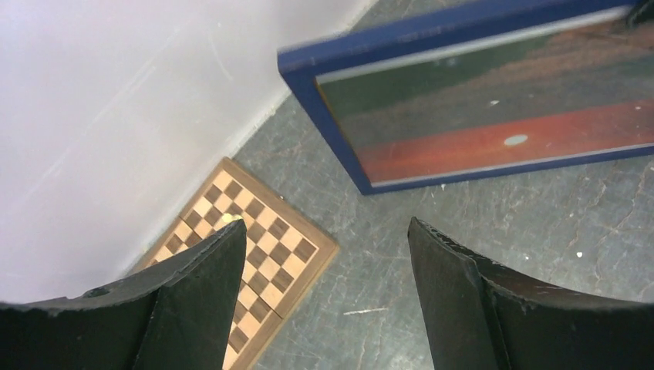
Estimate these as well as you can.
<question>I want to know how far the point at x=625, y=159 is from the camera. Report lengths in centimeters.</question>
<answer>47.2 cm</answer>
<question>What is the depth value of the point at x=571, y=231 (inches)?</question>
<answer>18.3 in</answer>
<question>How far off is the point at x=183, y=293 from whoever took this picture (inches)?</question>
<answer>3.3 in</answer>
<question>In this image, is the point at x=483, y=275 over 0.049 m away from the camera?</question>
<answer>yes</answer>
